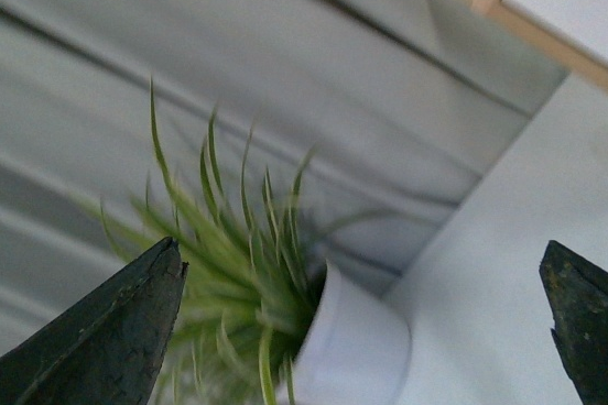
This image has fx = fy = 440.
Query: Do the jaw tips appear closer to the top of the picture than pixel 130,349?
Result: Yes.
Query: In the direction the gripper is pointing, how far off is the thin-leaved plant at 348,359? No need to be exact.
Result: 24 cm more.
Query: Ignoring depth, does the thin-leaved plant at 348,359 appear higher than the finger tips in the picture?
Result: No.
